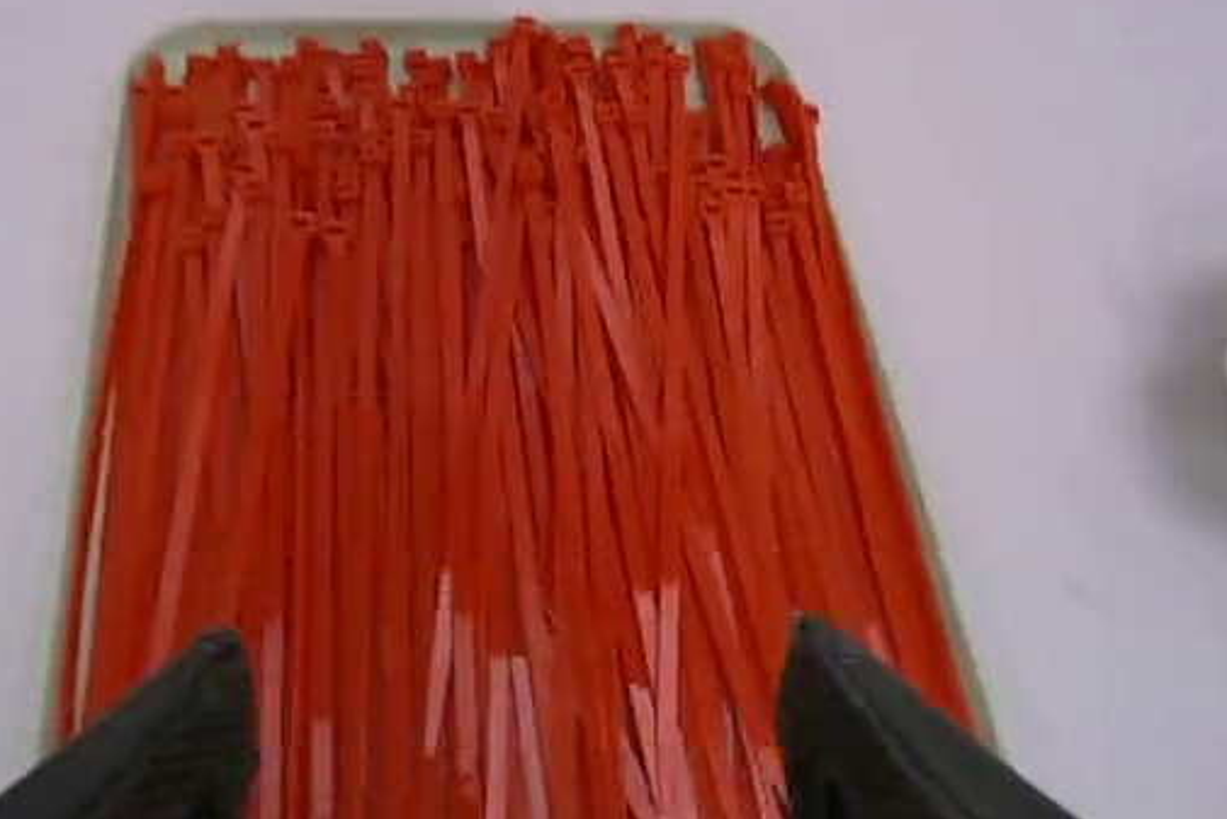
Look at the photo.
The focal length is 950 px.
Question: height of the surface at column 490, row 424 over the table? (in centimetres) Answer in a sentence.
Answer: It's 1.7 cm up.

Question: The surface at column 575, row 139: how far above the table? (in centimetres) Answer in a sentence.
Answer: Its height is 1.7 cm.

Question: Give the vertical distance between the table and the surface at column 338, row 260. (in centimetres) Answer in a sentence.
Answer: It's 1.8 cm up.

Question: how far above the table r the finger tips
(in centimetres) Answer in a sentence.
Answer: The drop is 18.8 cm.

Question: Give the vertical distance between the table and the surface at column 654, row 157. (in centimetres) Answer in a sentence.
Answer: It's 1.7 cm up.

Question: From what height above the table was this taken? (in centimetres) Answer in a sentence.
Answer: The camera is at 28.7 cm.

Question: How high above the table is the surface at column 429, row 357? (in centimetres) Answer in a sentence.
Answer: It's 1.6 cm up.

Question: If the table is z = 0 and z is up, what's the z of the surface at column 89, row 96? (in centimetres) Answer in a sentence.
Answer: It's 0.0 cm up.

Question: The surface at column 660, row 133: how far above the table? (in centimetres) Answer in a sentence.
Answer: Its height is 1.6 cm.

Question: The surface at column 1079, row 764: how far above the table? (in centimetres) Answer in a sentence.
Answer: Its height is 0.0 cm.

